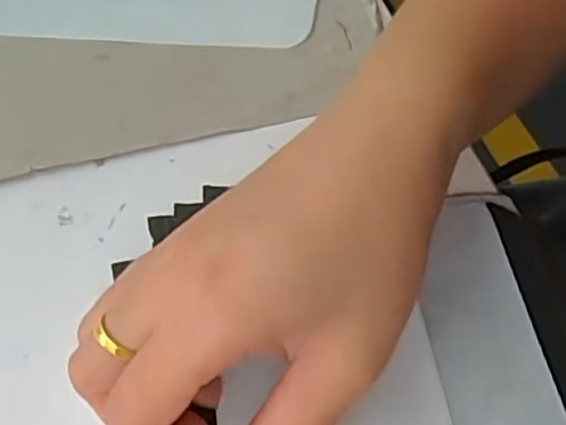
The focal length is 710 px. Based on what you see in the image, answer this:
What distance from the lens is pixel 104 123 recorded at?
0.935 ft

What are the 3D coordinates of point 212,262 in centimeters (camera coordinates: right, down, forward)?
(-1.8, 1.3, 18.4)

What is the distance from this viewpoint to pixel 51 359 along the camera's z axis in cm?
23.4

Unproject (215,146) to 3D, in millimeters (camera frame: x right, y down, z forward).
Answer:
(-27, -27, 287)

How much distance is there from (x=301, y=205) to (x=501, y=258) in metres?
0.101

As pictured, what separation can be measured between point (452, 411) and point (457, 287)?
41 millimetres

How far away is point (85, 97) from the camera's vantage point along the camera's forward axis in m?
0.292

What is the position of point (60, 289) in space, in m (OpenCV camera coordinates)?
(-0.078, 0.027, 0.248)

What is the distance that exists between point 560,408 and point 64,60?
0.753ft

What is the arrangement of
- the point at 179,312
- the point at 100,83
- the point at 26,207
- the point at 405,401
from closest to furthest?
1. the point at 179,312
2. the point at 405,401
3. the point at 26,207
4. the point at 100,83

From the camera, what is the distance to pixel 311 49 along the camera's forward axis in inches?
12.36

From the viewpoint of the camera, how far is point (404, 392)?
0.768 feet

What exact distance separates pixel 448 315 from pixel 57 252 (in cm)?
13.8

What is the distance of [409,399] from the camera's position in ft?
0.765

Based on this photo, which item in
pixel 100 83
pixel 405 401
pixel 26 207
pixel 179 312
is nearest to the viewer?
pixel 179 312

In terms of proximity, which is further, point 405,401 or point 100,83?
point 100,83

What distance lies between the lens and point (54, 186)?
0.268 meters

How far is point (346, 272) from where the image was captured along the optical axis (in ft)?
0.618

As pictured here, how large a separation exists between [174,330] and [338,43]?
17.7 cm

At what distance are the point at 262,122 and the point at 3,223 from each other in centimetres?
11.0

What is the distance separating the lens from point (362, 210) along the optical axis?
0.620ft

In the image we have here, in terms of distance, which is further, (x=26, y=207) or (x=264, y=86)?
(x=264, y=86)

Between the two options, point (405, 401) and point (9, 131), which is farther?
point (9, 131)
